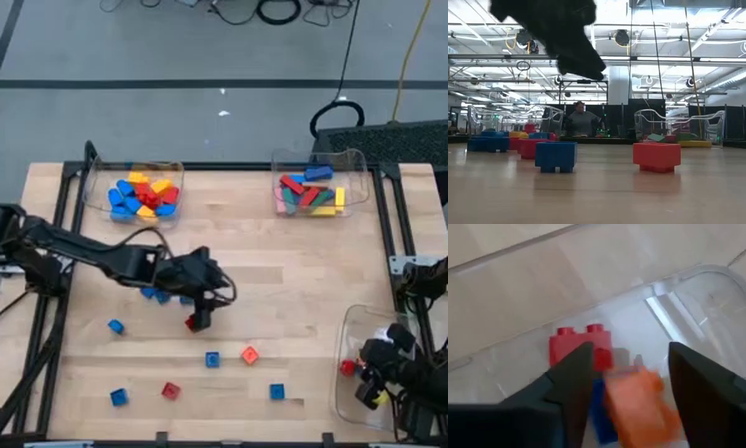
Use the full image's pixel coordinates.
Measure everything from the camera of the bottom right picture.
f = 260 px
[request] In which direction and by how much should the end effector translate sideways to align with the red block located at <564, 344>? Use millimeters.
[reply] Estimate: 32 millimeters left.
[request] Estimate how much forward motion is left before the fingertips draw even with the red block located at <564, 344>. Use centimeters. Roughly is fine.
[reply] Something like 2 centimeters.
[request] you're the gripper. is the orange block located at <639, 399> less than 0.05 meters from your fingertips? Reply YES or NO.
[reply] YES.
